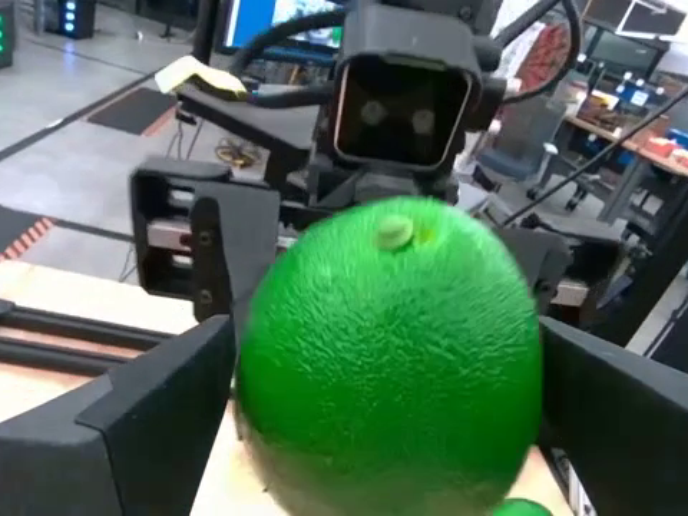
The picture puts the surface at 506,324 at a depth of 0.085 m.
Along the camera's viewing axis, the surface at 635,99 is 4.741 m out.
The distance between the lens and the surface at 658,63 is 4.692 m.
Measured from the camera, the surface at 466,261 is 0.085 m away.
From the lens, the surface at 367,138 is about 0.176 m away.
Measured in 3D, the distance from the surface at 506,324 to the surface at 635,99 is 5.738 m.
